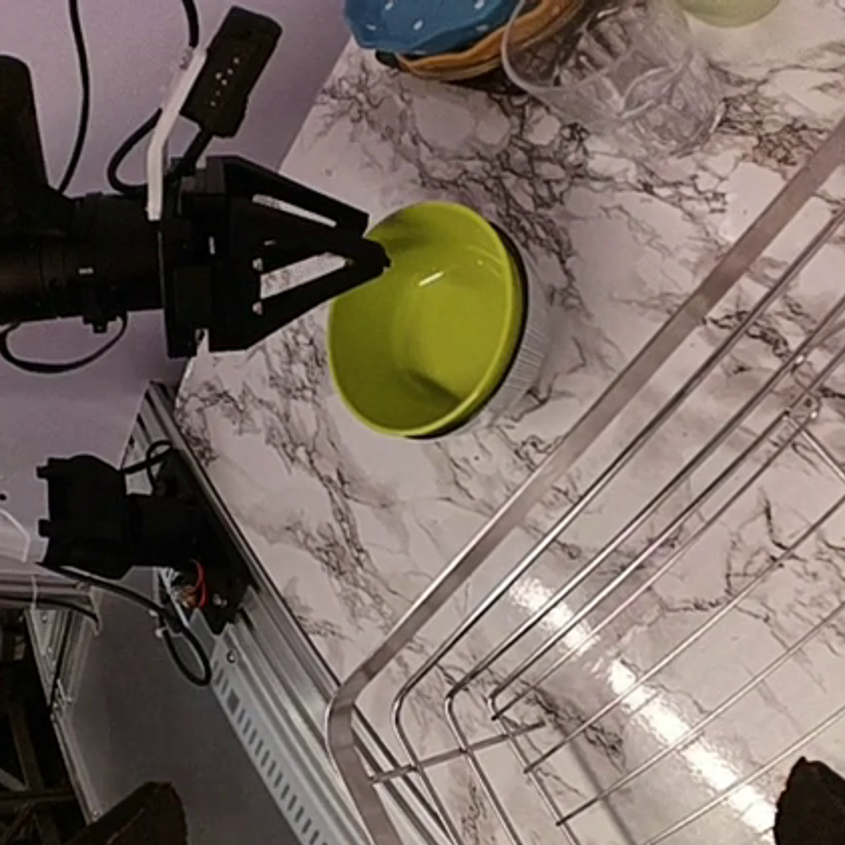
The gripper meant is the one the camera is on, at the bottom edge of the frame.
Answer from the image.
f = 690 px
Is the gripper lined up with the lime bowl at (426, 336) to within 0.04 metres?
Yes
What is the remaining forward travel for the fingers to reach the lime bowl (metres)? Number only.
0.298
